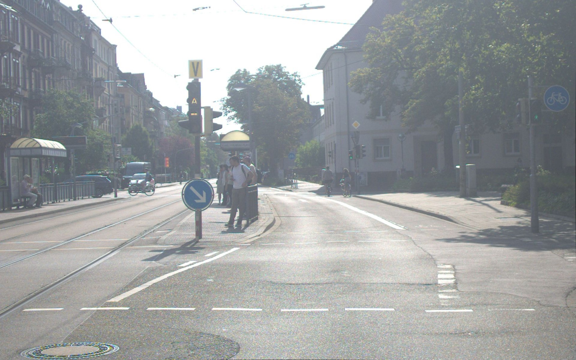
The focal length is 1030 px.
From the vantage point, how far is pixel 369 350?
8.48 metres

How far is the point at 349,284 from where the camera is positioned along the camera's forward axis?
13324 millimetres

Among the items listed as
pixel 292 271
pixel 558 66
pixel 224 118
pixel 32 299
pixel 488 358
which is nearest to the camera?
pixel 488 358

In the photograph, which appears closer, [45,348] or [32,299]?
[45,348]

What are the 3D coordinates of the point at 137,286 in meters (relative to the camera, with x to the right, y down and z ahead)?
(-1.91, 1.41, 13.23)

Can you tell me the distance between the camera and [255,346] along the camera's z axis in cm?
865

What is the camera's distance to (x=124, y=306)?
11.2 m

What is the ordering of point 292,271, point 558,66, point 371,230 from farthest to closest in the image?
point 558,66 → point 371,230 → point 292,271

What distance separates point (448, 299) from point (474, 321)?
5.17ft

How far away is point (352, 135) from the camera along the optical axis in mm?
76923

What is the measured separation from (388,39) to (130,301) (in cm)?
5816

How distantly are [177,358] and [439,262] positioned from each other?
347 inches

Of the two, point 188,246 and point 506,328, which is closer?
point 506,328

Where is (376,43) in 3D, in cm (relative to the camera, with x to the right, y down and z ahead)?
(593, -871, 6760)

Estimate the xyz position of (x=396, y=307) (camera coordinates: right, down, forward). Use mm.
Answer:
(1191, 1408, 11066)

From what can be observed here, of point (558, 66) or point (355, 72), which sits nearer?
point (558, 66)

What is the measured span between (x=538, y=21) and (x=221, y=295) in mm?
22339

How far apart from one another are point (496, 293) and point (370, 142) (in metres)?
64.4

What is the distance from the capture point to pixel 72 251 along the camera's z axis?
19540mm

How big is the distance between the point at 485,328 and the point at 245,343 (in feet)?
7.81

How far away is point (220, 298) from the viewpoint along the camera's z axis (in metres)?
11.9

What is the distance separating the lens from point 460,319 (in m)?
10.2

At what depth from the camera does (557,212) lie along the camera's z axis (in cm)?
2826
